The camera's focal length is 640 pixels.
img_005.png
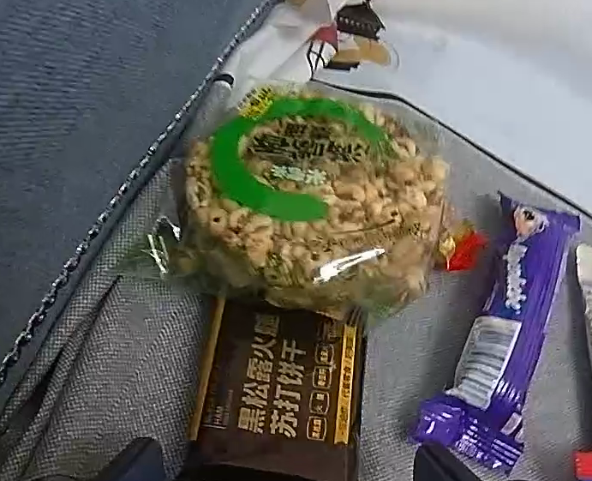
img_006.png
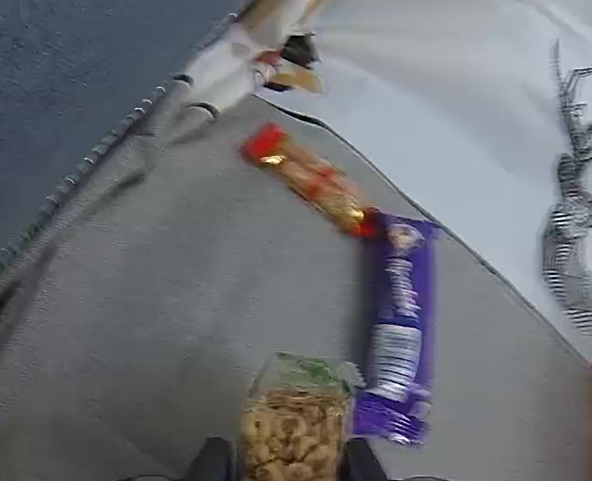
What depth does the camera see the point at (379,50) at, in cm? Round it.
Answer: Approx. 41 cm
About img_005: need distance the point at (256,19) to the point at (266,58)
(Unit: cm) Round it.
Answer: Approx. 2 cm
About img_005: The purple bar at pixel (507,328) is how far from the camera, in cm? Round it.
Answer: Approx. 20 cm
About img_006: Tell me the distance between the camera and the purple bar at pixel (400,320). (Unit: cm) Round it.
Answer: Approx. 26 cm
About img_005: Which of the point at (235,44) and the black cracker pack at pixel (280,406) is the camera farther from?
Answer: The point at (235,44)
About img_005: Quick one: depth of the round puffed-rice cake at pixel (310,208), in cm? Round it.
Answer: Approx. 18 cm
